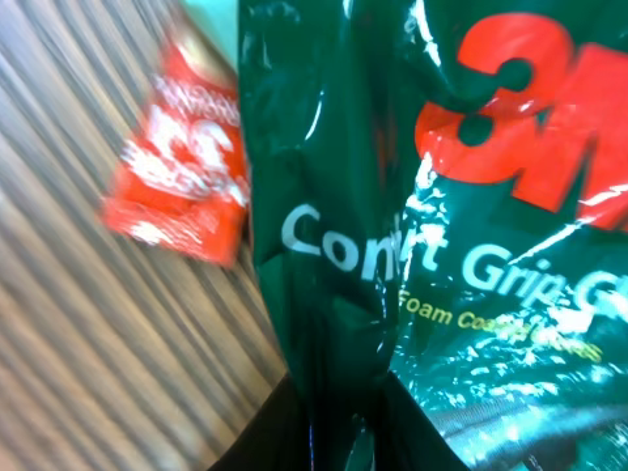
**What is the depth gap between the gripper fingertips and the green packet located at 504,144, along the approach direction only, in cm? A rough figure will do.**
5 centimetres ahead.

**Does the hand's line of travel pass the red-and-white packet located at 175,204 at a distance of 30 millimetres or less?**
No

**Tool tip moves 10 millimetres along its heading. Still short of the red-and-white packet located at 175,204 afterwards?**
Yes

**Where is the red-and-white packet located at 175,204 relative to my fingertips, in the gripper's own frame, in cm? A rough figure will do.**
Move the gripper 4 centimetres left, 3 centimetres up and 3 centimetres forward.

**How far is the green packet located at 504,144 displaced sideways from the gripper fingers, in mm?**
Should be 47 millimetres right.

